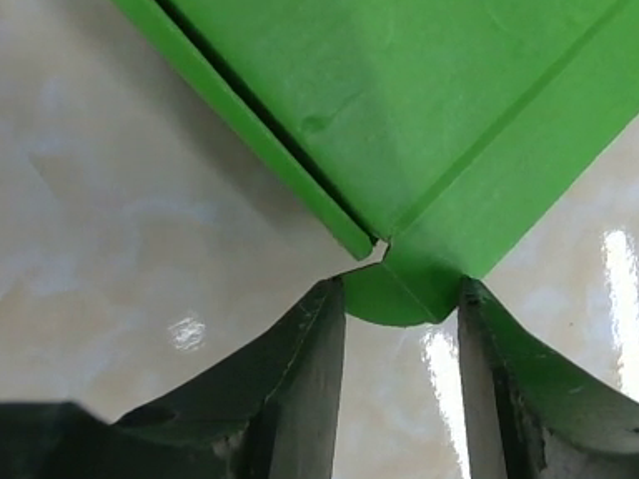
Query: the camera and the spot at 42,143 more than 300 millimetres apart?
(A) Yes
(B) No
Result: B
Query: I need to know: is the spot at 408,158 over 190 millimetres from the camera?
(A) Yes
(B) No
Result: B
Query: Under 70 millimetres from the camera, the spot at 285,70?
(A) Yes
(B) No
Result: B
